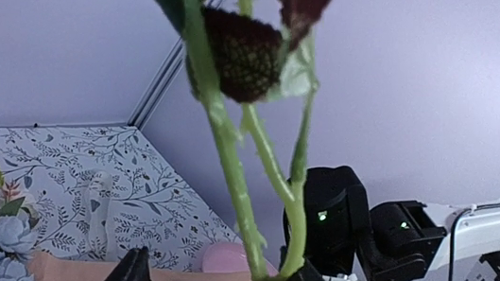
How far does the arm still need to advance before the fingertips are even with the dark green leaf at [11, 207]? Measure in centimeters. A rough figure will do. 16 centimeters or so.
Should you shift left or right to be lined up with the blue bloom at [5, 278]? Left, as far as I can tell.
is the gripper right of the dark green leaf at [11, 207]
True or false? True
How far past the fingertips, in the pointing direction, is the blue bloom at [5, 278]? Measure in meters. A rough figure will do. 0.06 meters.
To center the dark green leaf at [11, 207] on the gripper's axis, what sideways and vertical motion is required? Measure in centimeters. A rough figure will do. Shift 23 centimeters to the left and 16 centimeters down.
